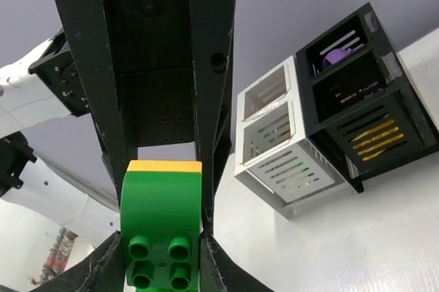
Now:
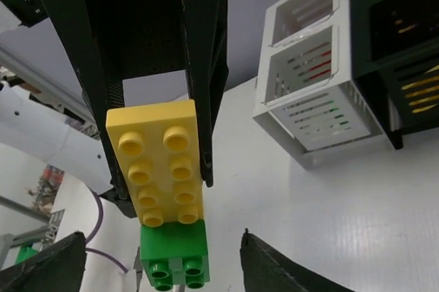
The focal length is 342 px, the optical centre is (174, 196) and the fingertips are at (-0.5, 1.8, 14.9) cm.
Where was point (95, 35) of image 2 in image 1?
[120, 108]
